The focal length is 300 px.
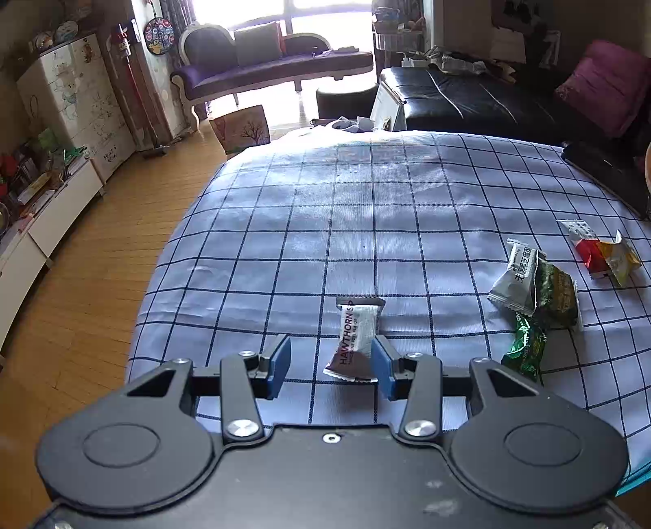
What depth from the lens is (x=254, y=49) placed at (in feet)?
6.661

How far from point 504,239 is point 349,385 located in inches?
7.67

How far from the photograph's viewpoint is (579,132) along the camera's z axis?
932mm

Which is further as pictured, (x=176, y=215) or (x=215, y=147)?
(x=215, y=147)

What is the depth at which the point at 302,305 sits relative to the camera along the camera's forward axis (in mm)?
235

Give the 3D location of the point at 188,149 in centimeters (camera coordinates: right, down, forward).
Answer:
(-107.8, -87.1, 196.7)

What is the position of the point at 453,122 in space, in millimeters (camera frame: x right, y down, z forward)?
(466, -562, 1028)

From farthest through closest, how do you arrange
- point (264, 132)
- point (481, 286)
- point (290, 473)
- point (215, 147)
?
point (215, 147) → point (264, 132) → point (481, 286) → point (290, 473)

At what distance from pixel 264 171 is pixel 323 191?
9.0 cm

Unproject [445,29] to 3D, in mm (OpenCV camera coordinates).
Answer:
(732, -1556, 1436)

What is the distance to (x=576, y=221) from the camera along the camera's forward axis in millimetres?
260

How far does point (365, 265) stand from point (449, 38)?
2.070 meters

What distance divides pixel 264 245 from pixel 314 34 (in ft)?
8.801

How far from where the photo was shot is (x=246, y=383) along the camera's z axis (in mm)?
79

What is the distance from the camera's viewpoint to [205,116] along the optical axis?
2342 millimetres

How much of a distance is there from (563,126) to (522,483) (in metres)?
1.505

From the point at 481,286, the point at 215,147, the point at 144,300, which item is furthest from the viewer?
the point at 215,147

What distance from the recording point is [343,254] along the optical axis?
0.264m

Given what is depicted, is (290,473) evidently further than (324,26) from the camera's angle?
No

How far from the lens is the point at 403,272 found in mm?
246

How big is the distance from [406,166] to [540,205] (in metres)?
0.165

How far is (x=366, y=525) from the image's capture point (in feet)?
0.116

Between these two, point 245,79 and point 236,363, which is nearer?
point 236,363
